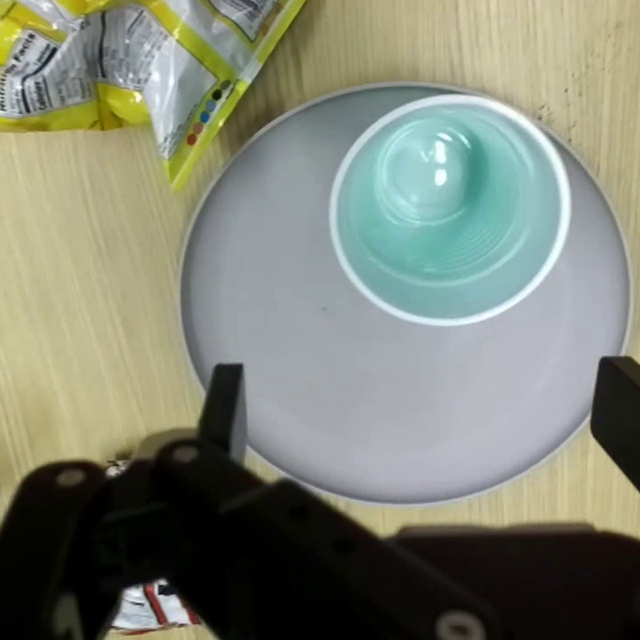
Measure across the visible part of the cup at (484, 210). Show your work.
Actual size ≈ 12.6 cm
Endpoints: (330, 210), (570, 210)
Size in the image = 570 - 330 = 240 px
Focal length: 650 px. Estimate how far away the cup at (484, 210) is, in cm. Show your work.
Distance from the camera = focal length × actual size / size in the image = 650 × 12.6 / 240 = 34.1 cm
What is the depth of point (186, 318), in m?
0.41
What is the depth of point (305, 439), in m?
0.43
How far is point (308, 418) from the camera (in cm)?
42.5
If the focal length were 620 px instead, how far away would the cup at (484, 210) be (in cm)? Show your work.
Distance from the camera = focal length × actual size / size in the image = 620 × 12.6 / 240 = 32.5 cm
